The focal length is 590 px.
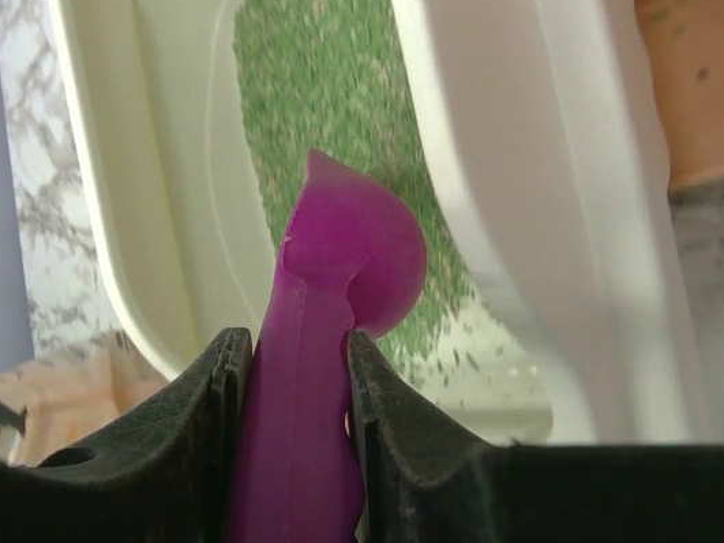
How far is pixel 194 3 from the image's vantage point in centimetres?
39.9

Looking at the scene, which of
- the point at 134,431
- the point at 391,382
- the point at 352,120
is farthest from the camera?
the point at 352,120

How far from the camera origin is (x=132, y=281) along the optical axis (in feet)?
1.058

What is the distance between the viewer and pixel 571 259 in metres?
0.195

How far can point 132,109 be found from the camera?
35.4 centimetres

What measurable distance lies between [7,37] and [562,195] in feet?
2.580

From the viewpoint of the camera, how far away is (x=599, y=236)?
0.199m

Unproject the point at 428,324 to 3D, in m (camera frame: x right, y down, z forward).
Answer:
(0.038, 0.030, 0.348)

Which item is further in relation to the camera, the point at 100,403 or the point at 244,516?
the point at 100,403

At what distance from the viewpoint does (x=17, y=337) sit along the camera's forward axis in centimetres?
82.3

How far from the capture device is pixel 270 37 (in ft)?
1.277

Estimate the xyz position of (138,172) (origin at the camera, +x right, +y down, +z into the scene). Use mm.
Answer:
(-136, -60, 348)

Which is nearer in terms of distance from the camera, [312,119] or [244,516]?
[244,516]

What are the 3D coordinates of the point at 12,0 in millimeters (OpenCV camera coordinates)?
(-432, -335, 693)

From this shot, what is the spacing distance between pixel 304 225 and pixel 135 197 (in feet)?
0.669

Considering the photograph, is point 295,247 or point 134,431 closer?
point 134,431

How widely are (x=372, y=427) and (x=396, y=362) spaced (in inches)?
11.19

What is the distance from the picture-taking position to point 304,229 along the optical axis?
17.5cm

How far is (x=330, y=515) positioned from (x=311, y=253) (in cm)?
8.6

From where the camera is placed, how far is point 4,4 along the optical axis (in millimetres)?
711

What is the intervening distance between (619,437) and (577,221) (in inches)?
2.79

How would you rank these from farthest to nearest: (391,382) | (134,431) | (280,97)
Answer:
(280,97) > (391,382) > (134,431)

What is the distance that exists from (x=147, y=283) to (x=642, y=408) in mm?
257
